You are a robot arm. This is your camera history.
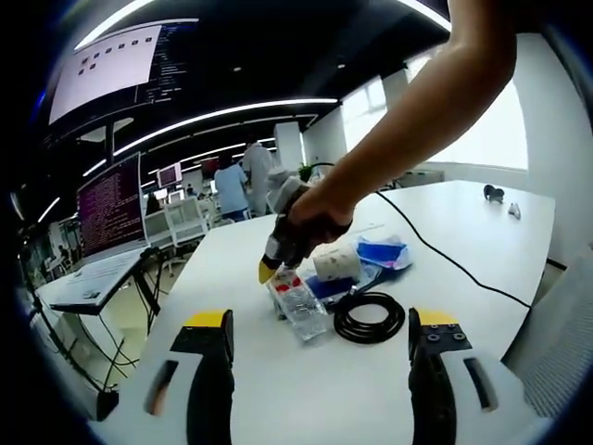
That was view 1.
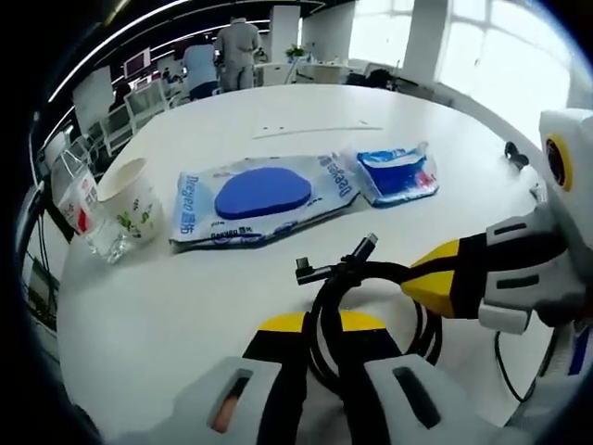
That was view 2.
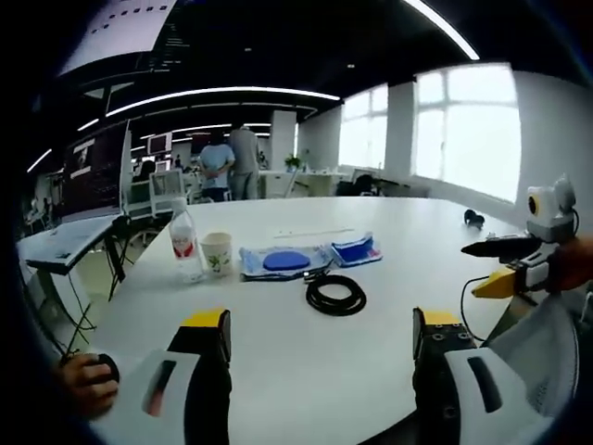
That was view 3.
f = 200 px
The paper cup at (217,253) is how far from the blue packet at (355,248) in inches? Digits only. 13.1
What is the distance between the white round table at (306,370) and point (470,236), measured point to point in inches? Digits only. 35.8
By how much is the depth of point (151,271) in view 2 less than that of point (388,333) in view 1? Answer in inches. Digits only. 3.5
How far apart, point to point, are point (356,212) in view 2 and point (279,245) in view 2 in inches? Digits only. 3.8
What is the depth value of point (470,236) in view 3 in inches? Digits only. 28.1
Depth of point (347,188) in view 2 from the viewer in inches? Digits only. 8.5
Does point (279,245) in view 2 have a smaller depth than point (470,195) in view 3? Yes
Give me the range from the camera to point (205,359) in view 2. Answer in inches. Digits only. 4.4
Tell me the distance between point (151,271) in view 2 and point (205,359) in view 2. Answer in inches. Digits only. 4.4
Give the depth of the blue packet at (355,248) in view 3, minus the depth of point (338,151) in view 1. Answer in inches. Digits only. -177.3
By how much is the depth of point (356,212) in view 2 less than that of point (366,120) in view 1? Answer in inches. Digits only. 132.6
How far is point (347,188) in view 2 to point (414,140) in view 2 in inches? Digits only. 12.2
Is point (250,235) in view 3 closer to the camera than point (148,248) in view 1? No
